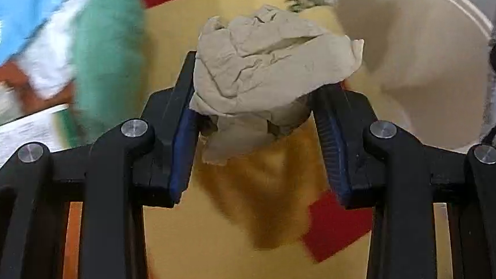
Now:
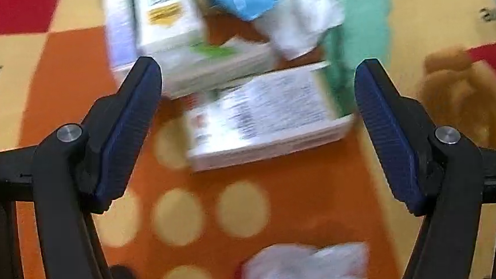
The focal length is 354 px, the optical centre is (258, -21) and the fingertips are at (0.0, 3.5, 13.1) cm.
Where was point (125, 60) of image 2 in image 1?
out of view
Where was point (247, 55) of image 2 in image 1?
out of view
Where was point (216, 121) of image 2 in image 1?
out of view
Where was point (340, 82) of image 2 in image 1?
[77, 124]
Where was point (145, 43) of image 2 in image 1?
out of view
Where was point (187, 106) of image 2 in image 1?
out of view
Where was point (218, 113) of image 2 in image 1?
out of view
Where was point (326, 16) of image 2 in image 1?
[65, 50]
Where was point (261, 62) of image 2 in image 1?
[4, 111]
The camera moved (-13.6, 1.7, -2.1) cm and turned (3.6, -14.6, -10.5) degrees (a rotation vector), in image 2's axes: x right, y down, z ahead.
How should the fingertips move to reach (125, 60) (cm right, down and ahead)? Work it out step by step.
In image 1: out of view, so can't triangulate
Depth ~ 21.2 cm
Right of the camera ~ -8.6 cm
Down from the camera ~ 5.2 cm
Offset = (right, down, depth) - fingertips = (-8.6, 5.2, 21.2) - (0.0, 3.5, 13.1) = (-8.6, 1.7, 8.1) cm
Between the fingers? no
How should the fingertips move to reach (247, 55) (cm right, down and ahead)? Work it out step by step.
In image 1: out of view, so can't triangulate
Depth ~ 22.8 cm
Right of the camera = (x - centre x) * depth / focal length = (247 - 258) * 22.8 / 354 = -0.7 cm
Down from the camera = (y - centre y) * depth / focal length = (55 - (-21)) * 22.8 / 354 = 4.9 cm
Offset = (right, down, depth) - fingertips = (-0.7, 4.9, 22.8) - (0.0, 3.5, 13.1) = (-0.7, 1.4, 9.7) cm
Between the fingers? no
